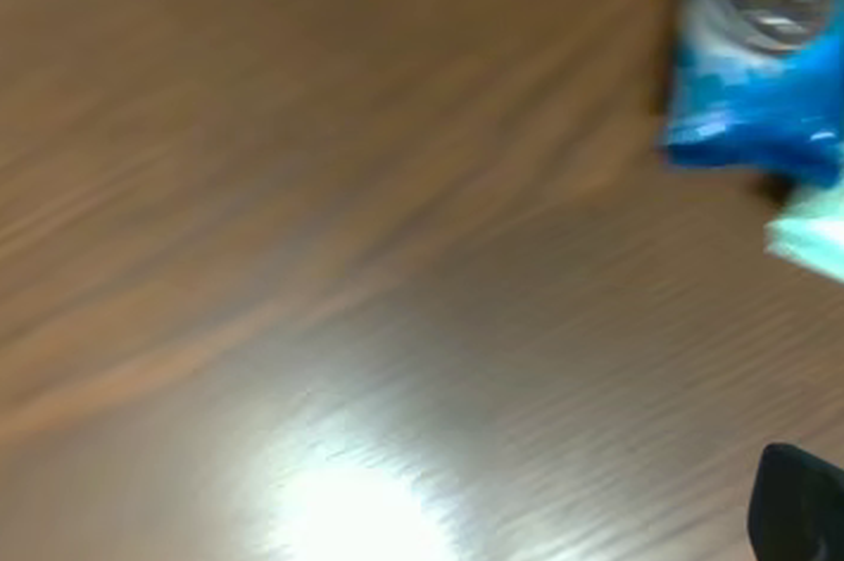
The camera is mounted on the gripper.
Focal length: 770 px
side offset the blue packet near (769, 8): 13.7 centimetres to the right
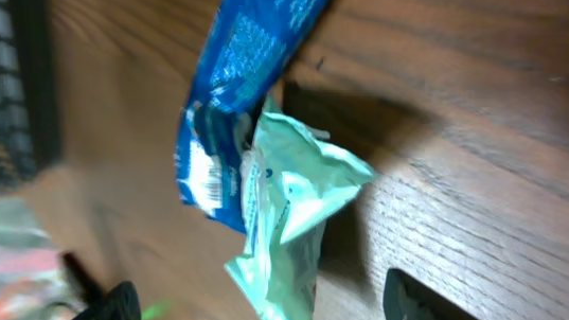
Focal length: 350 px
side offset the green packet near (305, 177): 2.2 centimetres to the right
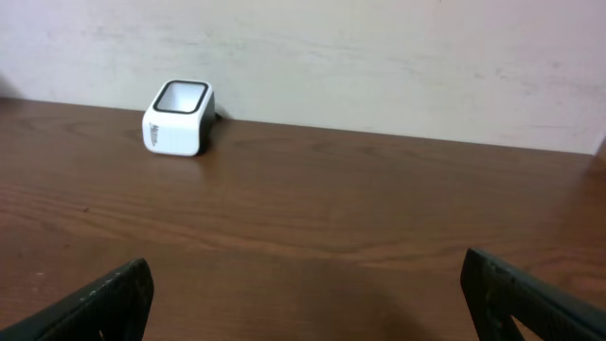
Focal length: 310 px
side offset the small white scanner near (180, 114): 18.3 centimetres to the left
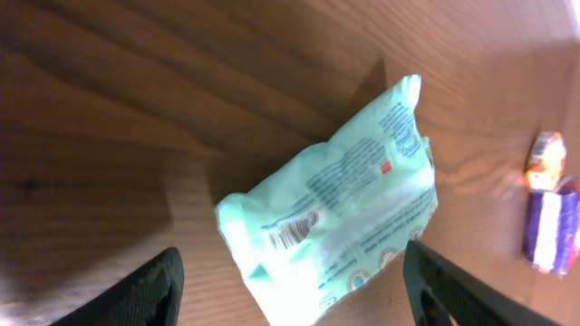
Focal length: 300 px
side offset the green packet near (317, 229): 1.3 centimetres to the right
